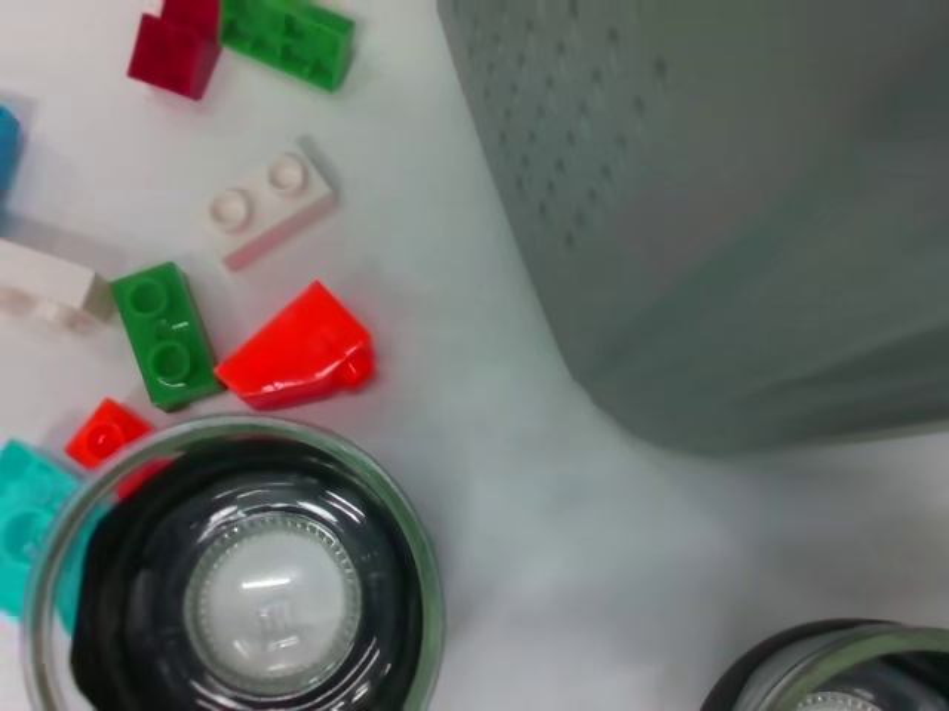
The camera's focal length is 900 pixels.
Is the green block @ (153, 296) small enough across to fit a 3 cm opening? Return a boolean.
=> True
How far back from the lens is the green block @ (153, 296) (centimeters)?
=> Somewhere near 21 cm.
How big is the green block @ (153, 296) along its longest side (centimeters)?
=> It's 3 cm long.
